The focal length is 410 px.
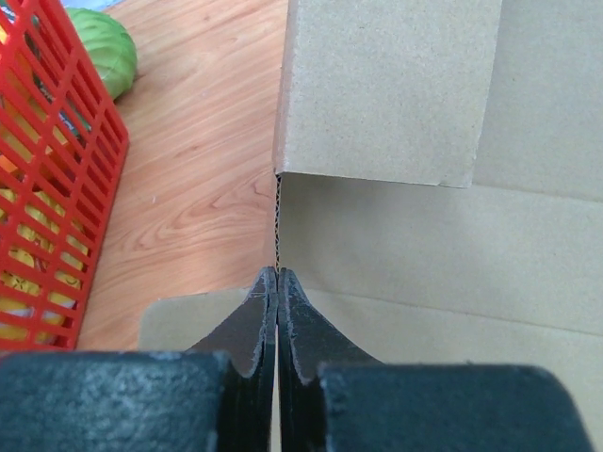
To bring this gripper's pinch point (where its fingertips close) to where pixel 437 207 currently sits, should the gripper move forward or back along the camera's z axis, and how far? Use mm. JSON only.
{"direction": "forward", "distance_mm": 61}

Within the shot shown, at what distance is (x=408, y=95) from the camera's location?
12.5 cm

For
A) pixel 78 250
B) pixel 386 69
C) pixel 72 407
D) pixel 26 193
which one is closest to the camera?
pixel 72 407

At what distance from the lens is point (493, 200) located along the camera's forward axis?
8.25 inches

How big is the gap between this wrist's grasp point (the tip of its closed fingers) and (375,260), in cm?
7.7

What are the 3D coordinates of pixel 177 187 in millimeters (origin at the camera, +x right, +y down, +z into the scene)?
(-115, -35, 370)

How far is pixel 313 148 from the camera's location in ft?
0.41

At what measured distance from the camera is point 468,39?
12.4cm

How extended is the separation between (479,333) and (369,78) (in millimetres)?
147

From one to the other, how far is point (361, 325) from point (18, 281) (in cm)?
21.5

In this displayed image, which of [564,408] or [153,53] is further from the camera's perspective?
[153,53]

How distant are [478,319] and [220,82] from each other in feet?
1.10

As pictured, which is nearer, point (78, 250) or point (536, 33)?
point (536, 33)

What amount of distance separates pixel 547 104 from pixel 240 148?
25.1 cm

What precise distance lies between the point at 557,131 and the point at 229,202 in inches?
9.64

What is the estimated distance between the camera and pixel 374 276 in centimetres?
21.0

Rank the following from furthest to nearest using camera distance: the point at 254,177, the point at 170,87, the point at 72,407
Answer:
the point at 170,87
the point at 254,177
the point at 72,407

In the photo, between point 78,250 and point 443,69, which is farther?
point 78,250

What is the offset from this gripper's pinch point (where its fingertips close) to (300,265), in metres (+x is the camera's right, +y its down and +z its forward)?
(0.008, 0.001, 0.059)

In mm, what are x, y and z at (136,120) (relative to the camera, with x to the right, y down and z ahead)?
(-170, -109, 410)

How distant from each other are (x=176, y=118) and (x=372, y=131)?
326mm

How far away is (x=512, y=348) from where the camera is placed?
0.684 ft

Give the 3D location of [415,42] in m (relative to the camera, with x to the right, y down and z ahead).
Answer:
(0.034, -0.055, 0.124)

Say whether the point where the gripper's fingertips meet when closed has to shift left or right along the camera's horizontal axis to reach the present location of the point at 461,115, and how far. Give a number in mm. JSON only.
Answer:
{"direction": "right", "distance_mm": 57}

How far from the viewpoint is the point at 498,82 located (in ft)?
0.67

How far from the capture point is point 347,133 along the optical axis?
4.94 inches

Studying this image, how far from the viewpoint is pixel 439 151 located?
0.413ft
